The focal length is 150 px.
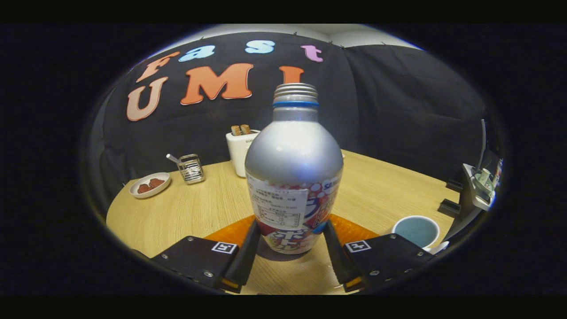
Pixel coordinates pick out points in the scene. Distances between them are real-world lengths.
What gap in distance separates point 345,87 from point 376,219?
0.82m

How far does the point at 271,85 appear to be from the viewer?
0.59 metres

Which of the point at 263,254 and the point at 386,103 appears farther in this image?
the point at 386,103

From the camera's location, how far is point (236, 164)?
1.353ft

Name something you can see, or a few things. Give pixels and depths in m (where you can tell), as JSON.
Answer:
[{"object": "white toaster", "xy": [238, 150], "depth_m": 0.394}, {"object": "wooden counter", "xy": [195, 213], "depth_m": 0.261}, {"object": "small wire rack", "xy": [191, 169]}, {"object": "white dish", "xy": [149, 184]}]

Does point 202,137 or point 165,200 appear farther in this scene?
point 202,137

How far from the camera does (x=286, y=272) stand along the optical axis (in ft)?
0.46

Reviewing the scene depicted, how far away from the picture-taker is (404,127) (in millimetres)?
513

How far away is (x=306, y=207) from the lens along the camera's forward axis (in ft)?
0.28

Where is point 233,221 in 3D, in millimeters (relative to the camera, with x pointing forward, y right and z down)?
(245, -101, 122)

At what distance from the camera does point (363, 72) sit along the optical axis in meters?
0.57

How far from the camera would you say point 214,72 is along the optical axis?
1.542 feet

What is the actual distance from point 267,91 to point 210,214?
2.035ft

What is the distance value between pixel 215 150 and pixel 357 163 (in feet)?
2.02

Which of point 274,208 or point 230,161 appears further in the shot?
point 230,161

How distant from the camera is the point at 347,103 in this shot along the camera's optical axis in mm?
737

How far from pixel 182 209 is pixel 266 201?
0.32m

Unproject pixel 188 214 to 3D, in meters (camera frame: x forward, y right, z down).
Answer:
(0.255, -0.223, 0.128)
